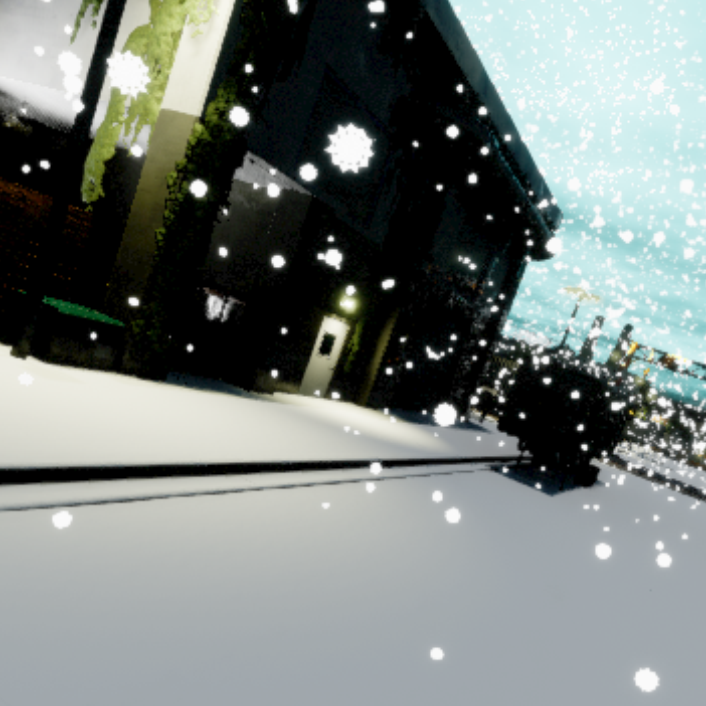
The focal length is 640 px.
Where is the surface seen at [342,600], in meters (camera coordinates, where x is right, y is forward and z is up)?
(-0.08, 6.12, -2.47)

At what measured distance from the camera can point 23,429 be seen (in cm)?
746

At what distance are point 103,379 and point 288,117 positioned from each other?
23.7 ft

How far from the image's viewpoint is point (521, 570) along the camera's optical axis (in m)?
9.26

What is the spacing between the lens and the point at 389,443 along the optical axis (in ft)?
51.0

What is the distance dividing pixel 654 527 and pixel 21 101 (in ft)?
70.7

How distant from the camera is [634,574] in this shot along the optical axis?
454 inches

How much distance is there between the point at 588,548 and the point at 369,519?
582cm

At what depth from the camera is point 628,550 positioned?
540 inches

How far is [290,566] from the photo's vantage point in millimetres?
6591

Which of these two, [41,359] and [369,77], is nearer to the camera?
[41,359]

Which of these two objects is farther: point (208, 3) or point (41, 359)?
point (208, 3)

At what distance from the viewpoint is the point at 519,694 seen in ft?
17.3

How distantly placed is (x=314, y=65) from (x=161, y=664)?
14.0 meters

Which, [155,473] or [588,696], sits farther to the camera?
[155,473]

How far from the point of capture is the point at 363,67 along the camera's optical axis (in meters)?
16.9

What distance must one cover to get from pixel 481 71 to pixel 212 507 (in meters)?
16.4

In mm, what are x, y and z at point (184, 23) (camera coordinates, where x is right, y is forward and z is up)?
(-3106, 13494, 6102)

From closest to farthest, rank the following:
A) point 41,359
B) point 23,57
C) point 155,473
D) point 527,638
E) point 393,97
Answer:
point 527,638, point 155,473, point 41,359, point 23,57, point 393,97

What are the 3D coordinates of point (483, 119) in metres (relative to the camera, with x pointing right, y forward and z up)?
(4.26, 21.29, 7.21)

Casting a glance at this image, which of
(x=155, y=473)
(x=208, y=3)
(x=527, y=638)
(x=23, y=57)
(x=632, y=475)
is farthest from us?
(x=632, y=475)

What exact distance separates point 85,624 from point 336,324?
1532 cm

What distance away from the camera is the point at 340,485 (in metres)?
10.8
